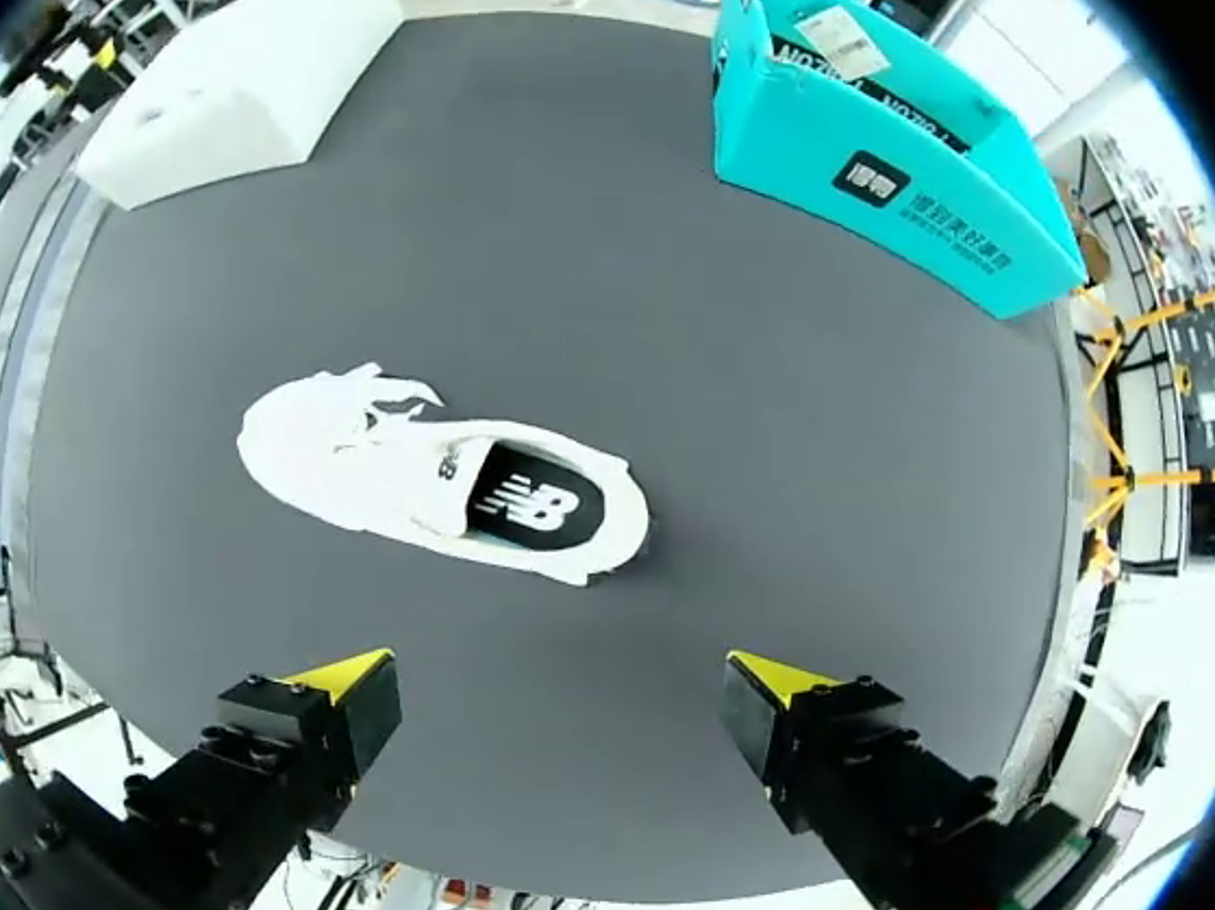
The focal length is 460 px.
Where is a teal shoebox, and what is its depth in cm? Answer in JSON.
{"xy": [885, 181], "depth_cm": 24.0}
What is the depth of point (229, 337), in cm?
32.1
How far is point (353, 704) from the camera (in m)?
0.086
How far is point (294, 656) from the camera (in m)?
0.318
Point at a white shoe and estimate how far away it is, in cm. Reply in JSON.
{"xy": [514, 496], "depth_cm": 28.4}
